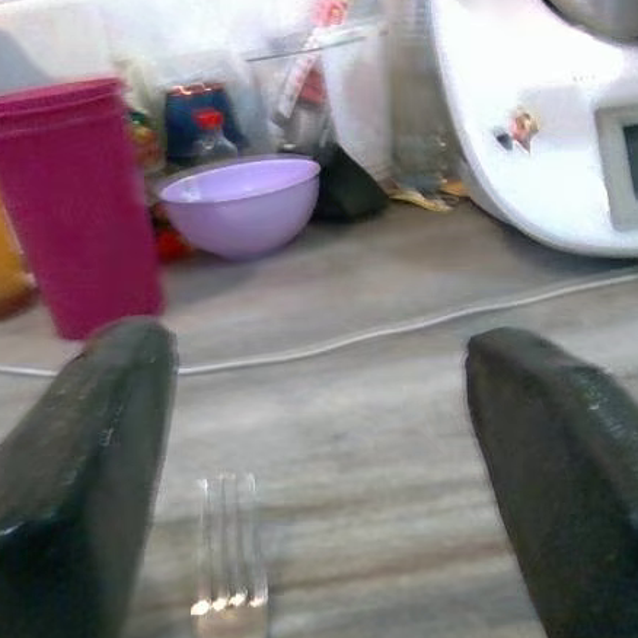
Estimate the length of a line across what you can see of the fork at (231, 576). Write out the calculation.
True size ~ 2.5 cm
Edge pixels: (198, 576), (267, 576)
Size in pixels = 267 - 198 = 69 px
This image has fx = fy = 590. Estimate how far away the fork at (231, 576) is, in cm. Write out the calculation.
Distance from the camera = focal length * true size / size in pixels = 590 * 2.5 / 69 = 21.4 cm
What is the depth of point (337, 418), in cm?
28.3
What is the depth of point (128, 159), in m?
0.386
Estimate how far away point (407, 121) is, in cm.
58.6
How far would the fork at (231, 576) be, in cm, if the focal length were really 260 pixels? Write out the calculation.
Distance from the camera = focal length * true size / size in pixels = 260 * 2.5 / 69 = 9.4 cm
